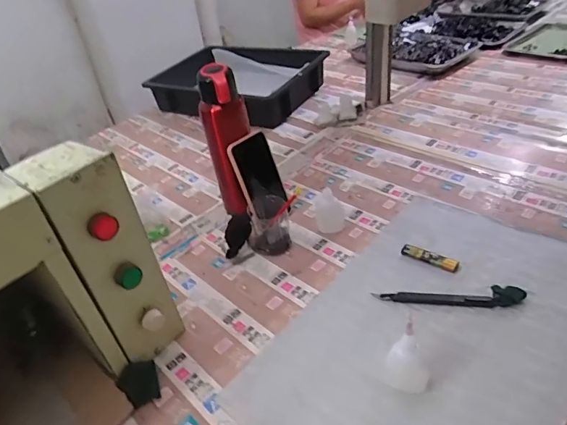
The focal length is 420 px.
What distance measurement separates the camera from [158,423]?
0.480 m

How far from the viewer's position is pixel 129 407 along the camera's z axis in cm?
49.4

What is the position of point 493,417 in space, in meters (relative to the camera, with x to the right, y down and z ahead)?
(0.214, 0.210, 0.443)

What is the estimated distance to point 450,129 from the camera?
90.2 centimetres

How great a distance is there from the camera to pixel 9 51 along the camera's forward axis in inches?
69.30

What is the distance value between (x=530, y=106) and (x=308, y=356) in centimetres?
81.0

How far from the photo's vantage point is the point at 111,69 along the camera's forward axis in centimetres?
201.9

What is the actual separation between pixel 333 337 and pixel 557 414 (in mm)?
241

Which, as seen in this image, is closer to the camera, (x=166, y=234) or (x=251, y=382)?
(x=251, y=382)

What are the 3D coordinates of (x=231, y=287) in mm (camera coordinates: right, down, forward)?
(-79, 114, 638)

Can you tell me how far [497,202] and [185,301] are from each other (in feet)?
1.719

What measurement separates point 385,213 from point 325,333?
0.263 m

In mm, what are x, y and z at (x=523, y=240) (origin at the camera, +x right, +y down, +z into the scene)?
(349, 41, 634)

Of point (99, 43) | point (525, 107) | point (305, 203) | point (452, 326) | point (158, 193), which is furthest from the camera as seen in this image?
point (99, 43)

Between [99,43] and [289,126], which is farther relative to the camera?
[99,43]

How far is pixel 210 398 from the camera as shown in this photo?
0.498m

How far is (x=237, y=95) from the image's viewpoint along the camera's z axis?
0.671 meters

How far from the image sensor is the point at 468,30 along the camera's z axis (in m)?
1.335

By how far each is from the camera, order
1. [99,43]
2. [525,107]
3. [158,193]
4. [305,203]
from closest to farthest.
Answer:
[305,203] < [158,193] < [525,107] < [99,43]

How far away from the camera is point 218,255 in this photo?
702mm

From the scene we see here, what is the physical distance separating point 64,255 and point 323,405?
32.2 centimetres

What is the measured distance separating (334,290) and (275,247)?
0.407 feet

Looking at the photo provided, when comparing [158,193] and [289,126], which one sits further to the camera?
[289,126]
